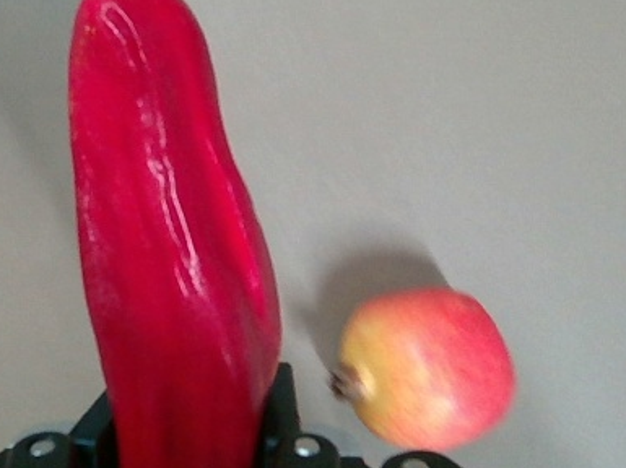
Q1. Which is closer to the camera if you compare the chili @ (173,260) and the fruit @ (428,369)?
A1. the chili

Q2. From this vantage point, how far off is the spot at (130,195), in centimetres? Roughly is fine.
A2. 11 centimetres

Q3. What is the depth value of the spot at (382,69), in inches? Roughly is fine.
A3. 13 inches

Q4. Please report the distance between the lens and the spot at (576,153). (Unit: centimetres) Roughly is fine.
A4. 35 centimetres

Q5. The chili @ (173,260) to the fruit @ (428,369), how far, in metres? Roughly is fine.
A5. 0.19 metres

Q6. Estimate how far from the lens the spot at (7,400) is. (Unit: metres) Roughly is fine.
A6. 0.32 metres

